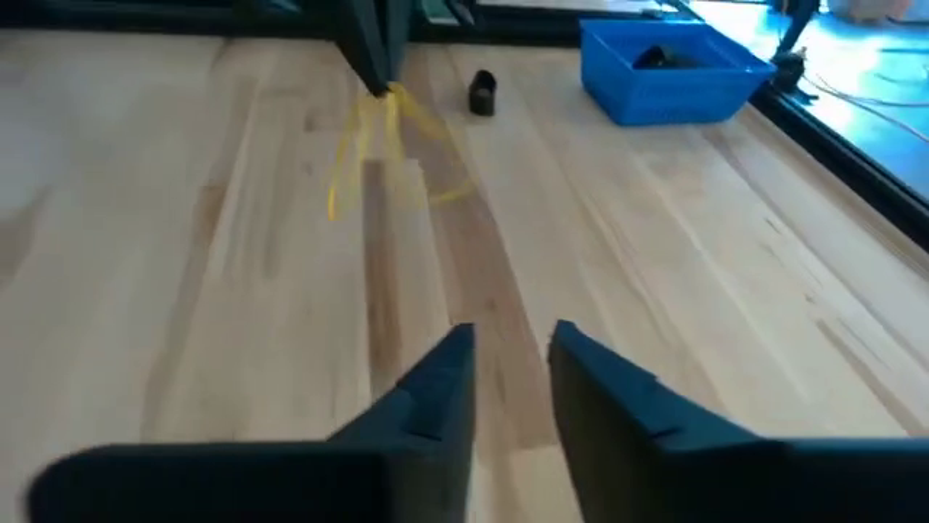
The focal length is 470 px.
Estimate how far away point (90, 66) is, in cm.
40.8
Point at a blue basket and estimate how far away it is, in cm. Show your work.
Location: (646, 96)
Opposite edges: (582, 72), (771, 72)
Size in pixels = 771 - 582 = 189 px
Physical size ≈ 16.5 cm
Distance from the camera = focal length · physical size / size in pixels = 470 · 16.5 / 189 = 41.0 cm
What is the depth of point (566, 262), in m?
0.30
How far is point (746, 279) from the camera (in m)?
0.31
